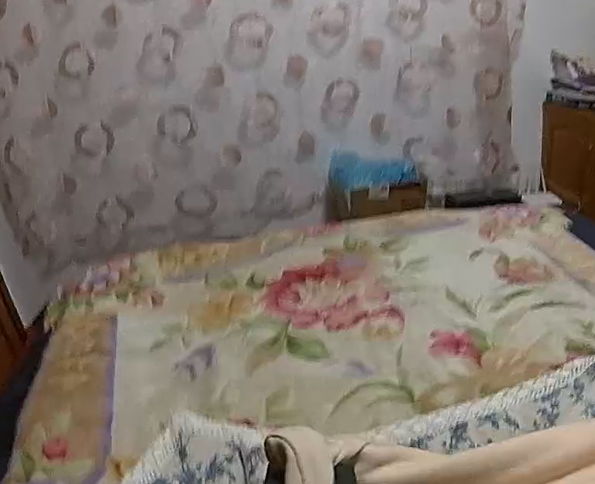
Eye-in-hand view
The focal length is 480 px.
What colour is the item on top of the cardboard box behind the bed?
It is bright blue.

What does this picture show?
It shows a bed with a floral cover in a room with a patterned curtain behind it, a box with something blue on top beyond the bed, and wooden furniture on the right.

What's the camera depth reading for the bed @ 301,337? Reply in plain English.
In camera coordinates, the bed @ 301,337 has a depth of 0.84 metres.

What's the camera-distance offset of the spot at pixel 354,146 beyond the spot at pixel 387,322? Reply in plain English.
The depth of the spot at pixel 354,146 exceeds that of the spot at pixel 387,322 by 1.04 metres.

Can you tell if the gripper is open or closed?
No, the gripper's jaws can't be made out clearly enough to tell whether it is open or closed.

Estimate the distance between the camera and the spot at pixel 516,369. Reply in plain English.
The depth of the spot at pixel 516,369 is 0.68 metres.

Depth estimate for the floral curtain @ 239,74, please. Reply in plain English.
The camera is separated from the floral curtain @ 239,74 by 1.72 metres.

